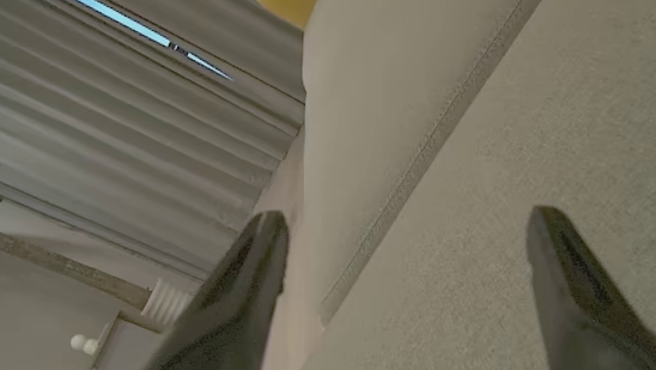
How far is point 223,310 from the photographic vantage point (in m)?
0.089

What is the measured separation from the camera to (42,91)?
3723 mm

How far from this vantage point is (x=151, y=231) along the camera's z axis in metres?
4.068

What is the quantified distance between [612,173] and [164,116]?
12.285 feet

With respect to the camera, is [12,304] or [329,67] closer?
[329,67]

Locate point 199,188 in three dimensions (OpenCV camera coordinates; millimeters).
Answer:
(-823, 23, 3965)

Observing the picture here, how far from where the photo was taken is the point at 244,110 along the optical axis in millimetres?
3770

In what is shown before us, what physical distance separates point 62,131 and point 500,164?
3.887 meters

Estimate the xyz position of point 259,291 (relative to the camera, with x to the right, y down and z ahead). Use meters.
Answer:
(-0.011, 0.017, 0.095)

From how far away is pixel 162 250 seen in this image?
411.4cm

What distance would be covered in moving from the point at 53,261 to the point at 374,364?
3.353 metres

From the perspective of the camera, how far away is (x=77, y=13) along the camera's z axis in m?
3.556

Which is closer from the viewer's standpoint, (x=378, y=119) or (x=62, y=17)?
(x=378, y=119)

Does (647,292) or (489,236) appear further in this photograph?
(489,236)

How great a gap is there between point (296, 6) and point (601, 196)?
2.629 metres

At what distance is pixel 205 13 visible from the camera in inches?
140.43

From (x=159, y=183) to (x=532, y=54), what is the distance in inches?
148.56

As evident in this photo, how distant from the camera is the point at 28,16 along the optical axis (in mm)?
3557

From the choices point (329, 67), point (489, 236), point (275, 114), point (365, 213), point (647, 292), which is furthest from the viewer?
point (275, 114)

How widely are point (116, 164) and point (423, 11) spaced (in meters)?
3.450

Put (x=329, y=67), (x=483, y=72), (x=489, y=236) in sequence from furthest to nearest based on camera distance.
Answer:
(x=329, y=67)
(x=483, y=72)
(x=489, y=236)

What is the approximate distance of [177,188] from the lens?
3964 mm

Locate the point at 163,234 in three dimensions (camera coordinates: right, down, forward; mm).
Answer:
(-1077, 325, 4077)
